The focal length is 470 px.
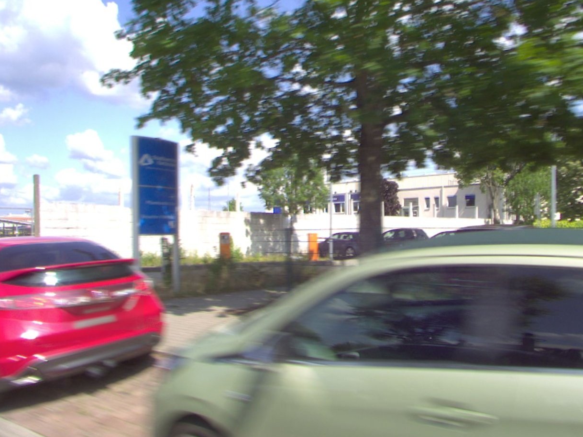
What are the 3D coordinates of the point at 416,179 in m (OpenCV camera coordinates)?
(17.88, -5.36, 66.01)

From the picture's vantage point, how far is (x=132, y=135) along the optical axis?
985 centimetres

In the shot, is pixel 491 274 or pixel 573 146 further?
pixel 573 146

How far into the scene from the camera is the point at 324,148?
12.6 meters

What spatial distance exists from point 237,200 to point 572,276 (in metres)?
23.6

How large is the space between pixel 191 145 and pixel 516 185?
36.5 m

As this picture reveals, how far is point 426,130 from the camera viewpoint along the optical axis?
10104mm

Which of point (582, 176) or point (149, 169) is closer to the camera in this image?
point (149, 169)

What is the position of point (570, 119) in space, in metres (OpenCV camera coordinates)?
(4.02, -1.37, 6.48)

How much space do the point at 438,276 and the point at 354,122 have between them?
4.56 m

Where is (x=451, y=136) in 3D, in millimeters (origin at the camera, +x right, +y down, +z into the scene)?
(2438, -1209, 6982)

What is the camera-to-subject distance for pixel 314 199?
24468mm

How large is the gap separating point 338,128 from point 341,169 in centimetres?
135

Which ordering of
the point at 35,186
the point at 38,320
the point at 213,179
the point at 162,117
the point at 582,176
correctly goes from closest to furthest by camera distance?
the point at 38,320, the point at 162,117, the point at 213,179, the point at 35,186, the point at 582,176

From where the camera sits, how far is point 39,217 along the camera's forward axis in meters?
18.7

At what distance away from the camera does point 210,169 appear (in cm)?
1110

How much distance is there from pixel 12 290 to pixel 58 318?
438 millimetres

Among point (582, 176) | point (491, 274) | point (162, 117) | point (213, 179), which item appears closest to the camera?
point (491, 274)

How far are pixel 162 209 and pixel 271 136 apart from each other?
3.15 metres

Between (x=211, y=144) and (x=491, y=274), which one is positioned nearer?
(x=491, y=274)

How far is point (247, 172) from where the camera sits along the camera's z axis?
1017cm

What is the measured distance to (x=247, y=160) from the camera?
10.2 meters

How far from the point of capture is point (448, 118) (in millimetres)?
7025
